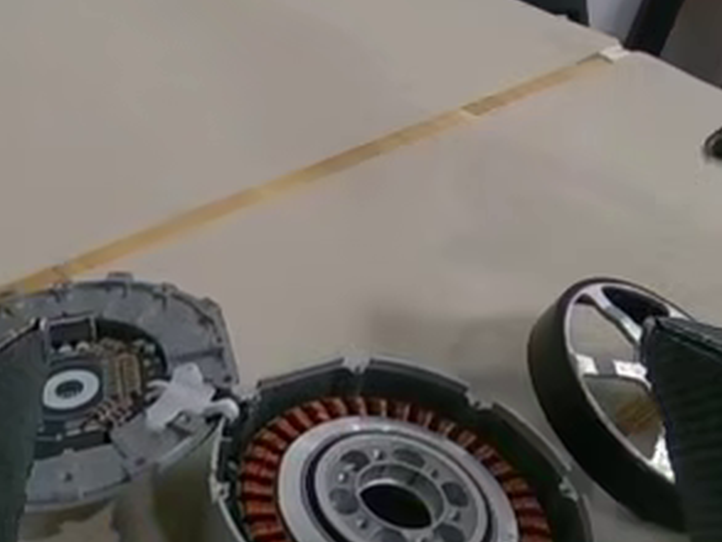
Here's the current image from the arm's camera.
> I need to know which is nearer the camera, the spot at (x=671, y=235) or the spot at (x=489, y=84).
the spot at (x=671, y=235)
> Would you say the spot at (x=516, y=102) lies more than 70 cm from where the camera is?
no
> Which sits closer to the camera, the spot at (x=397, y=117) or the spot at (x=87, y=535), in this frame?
the spot at (x=87, y=535)
